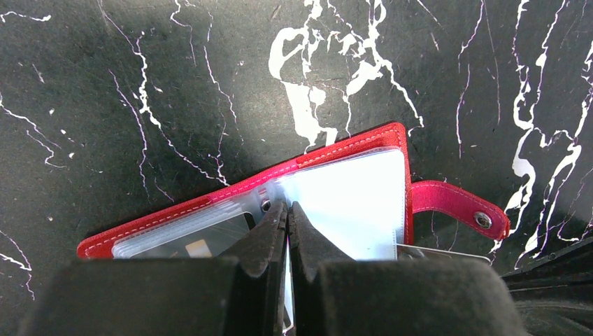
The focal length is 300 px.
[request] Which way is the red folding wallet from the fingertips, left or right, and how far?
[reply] It's 82 mm right.
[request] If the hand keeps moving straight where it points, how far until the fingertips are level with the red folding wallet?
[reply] The red folding wallet is 17 mm ahead.
